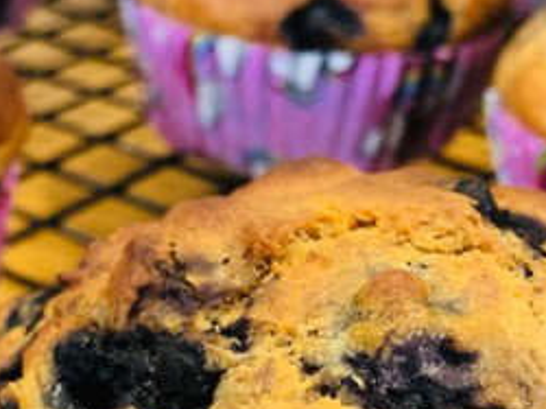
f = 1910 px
depth from camera for the pink paper muffin liner located at (302,95)
Answer in inches.
12.1

Length of the baked blueberry located at (134,379) (longest side)? Answer in inches.
0.7

Using depth, how far is the dark blueberry cluster located at (413,386) from the baked blueberry located at (134,379)? Answer in inches.
1.2

